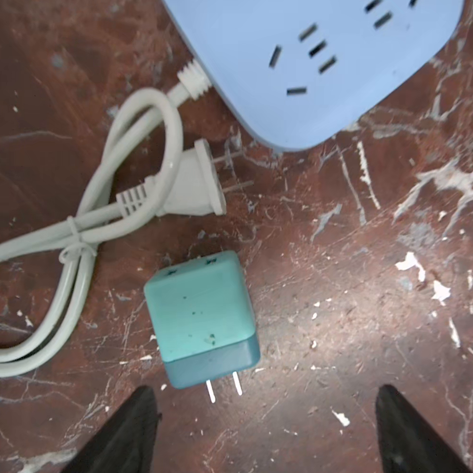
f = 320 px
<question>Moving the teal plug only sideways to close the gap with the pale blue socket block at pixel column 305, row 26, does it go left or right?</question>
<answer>right</answer>
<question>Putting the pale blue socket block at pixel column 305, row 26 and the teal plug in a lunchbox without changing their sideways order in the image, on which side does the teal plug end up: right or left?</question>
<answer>left</answer>
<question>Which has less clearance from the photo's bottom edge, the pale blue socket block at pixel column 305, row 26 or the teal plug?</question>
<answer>the teal plug</answer>
